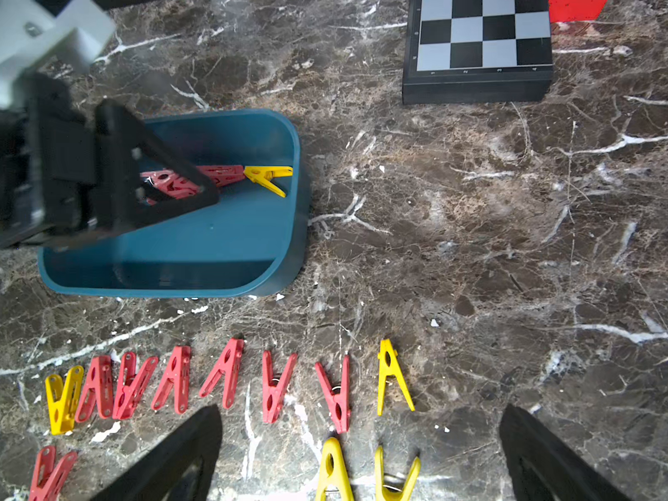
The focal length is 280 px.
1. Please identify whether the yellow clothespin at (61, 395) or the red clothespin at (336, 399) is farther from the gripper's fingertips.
the yellow clothespin
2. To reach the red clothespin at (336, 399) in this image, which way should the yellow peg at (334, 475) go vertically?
up
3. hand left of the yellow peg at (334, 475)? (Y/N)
N
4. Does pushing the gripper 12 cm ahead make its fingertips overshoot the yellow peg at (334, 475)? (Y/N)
Y
